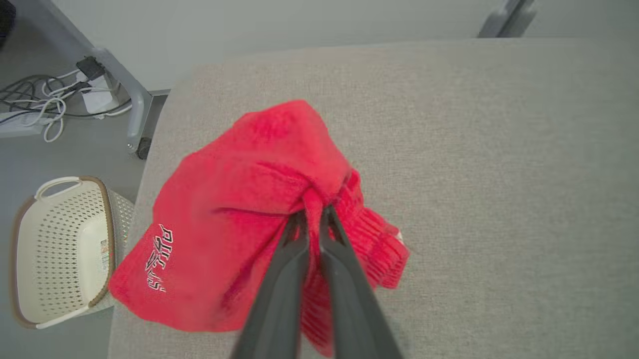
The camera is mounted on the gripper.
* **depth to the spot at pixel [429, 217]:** 0.228 metres
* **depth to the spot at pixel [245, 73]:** 0.338 metres
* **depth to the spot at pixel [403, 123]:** 0.270 metres
